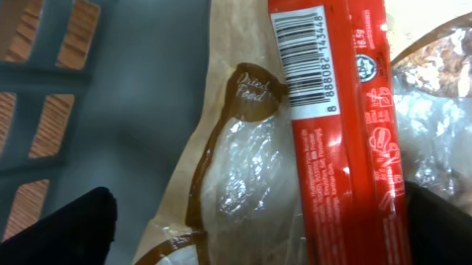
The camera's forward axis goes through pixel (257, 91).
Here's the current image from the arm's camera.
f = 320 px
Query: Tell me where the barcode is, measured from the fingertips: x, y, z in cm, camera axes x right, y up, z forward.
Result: [1.3, 5.1, -0.9]
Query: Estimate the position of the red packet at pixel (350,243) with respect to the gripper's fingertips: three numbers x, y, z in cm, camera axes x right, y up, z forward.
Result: [2.5, -0.6, -1.2]
